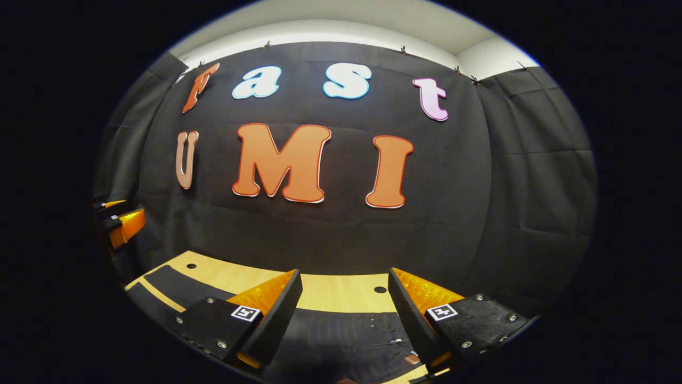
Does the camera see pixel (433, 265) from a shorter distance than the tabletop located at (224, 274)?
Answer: no
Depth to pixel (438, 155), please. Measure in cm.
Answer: Looks like 62.2 cm.
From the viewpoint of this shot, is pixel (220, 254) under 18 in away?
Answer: no
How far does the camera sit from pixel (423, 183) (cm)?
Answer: 63.2 cm from the camera.
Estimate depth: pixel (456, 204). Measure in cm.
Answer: Somewhere near 64.5 cm.
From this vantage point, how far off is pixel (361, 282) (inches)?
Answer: The camera is 24.8 in from pixel (361, 282).
